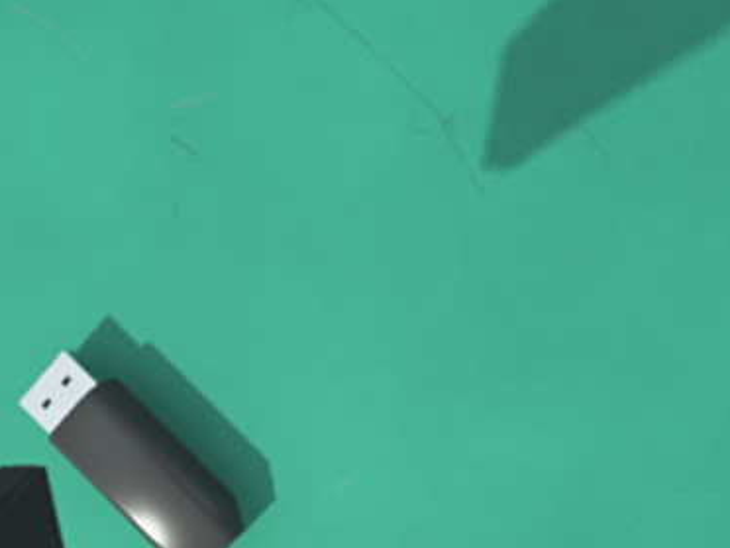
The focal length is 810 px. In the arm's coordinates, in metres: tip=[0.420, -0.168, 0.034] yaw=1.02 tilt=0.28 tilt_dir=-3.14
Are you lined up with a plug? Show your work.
Plug: at (136, 462)
Spot straight below the gripper: (504, 418)
Error right in the image ≈ -0.066 m
Error up in the image ≈ -0.009 m
Image right, in the arm's axes = (cos(yaw), sin(yaw)) = (cos(1.02), sin(1.02)) = (0.523, 0.852)
Image up, in the arm's axes = (-sin(yaw), cos(yaw)) = (-0.852, 0.523)
Move = error right × image right + error up × image up = -0.066 × (0.523, 0.852) + (-0.009) × (-0.852, 0.523) = (-0.027, -0.061) m
New position = tip + move = (0.420, -0.168) + (-0.027, -0.061) = (0.393, -0.229) m
Length of the move = √((-0.027)² + (-0.061)²) = 0.067 m
Lined up (within 0.02 m)? 0.067 ≥ 0.02, so no
